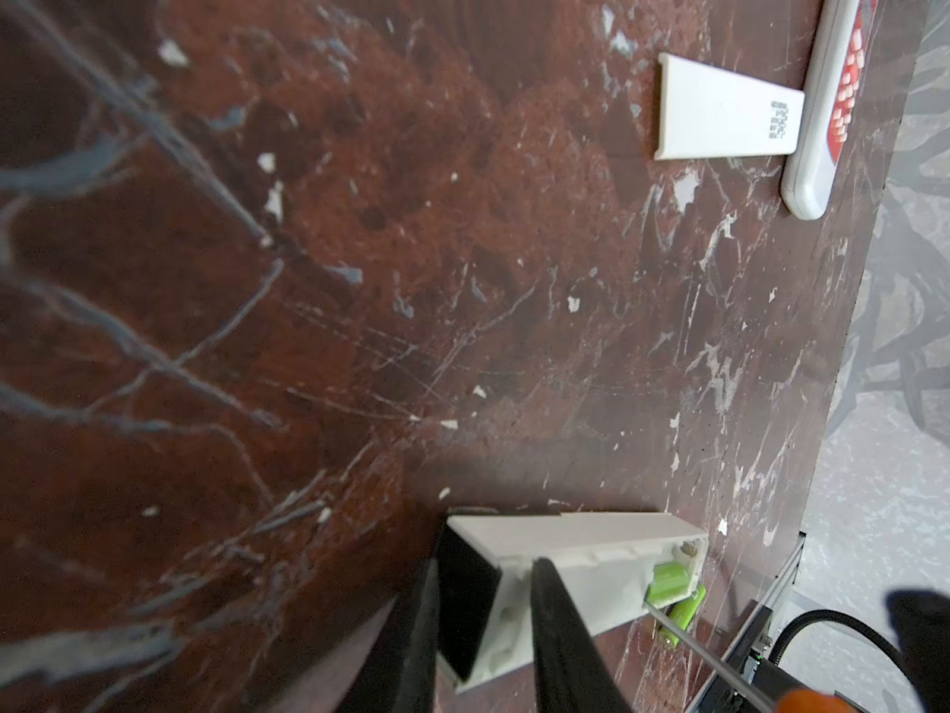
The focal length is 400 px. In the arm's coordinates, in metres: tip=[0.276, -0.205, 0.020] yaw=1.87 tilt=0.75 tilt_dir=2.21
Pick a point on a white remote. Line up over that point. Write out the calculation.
White remote: at (583, 550)
Going straight down, the gripper lands at: (480, 586)
Offset right in the picture ≈ 0.035 m
Offset up in the picture ≈ -0.006 m, after correcting for the viewing angle (in raw pixels, the point is above the landing spot)
Picture right, in the arm's axes = (cos(yaw), sin(yaw)) = (cos(1.87), sin(1.87)) = (-0.295, 0.956)
Picture up, in the arm's axes = (-sin(yaw), cos(yaw)) = (-0.956, -0.295)
Move = offset right × picture right + offset up × picture up = 0.035 × (-0.295, 0.956) + (-0.006) × (-0.956, -0.295) = (-0.005, 0.035) m
Goal = tip + move = (0.276, -0.205) + (-0.005, 0.035) = (0.271, -0.170) m
Distance to move = √((-0.005)² + 0.035²) = 0.035 m
Lined up to begin with (within 0.02 m)? 0.035 ≥ 0.02, so no
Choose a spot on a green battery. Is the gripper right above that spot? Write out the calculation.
Green battery: at (671, 583)
Going straight down, the gripper lands at: (480, 586)
Offset right in the picture ≈ 0.092 m
Offset up in the picture ≈ -0.046 m
Picture right, in the arm's axes = (cos(yaw), sin(yaw)) = (cos(1.87), sin(1.87)) = (-0.295, 0.956)
Picture up, in the arm's axes = (-sin(yaw), cos(yaw)) = (-0.956, -0.295)
Move = offset right × picture right + offset up × picture up = 0.092 × (-0.295, 0.956) + (-0.046) × (-0.956, -0.295) = (0.017, 0.102) m
Goal = tip + move = (0.276, -0.205) + (0.017, 0.102) = (0.293, -0.103) m
Distance to move = √(0.017² + 0.102²) = 0.103 m
Lined up (within 0.02 m)? 0.103 ≥ 0.02, so no
